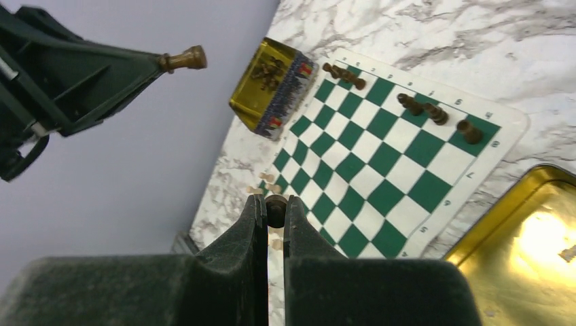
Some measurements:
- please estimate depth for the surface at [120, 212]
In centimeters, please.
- I'd estimate 71.2 cm.
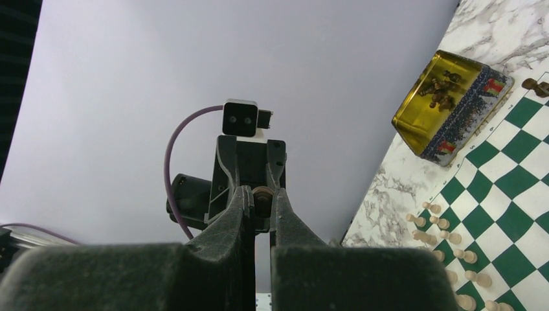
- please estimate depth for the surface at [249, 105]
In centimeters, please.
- I'd estimate 34.2 cm.
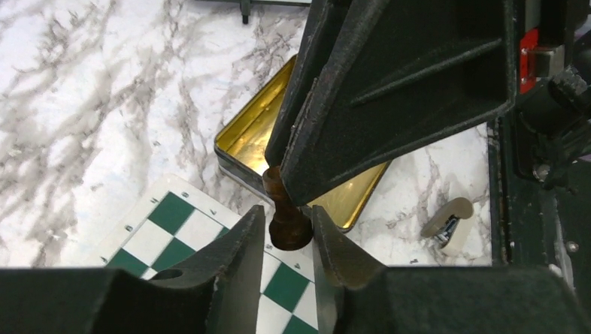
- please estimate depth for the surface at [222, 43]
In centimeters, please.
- I'd estimate 47.4 cm.
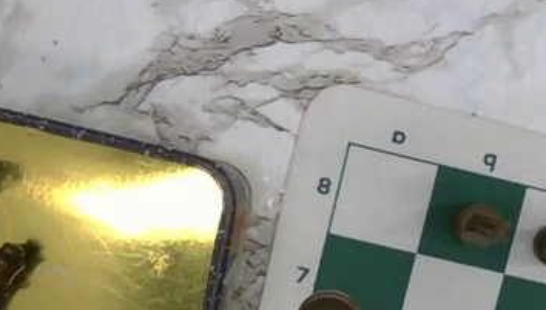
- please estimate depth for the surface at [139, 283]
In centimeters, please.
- I'd estimate 27.4 cm.
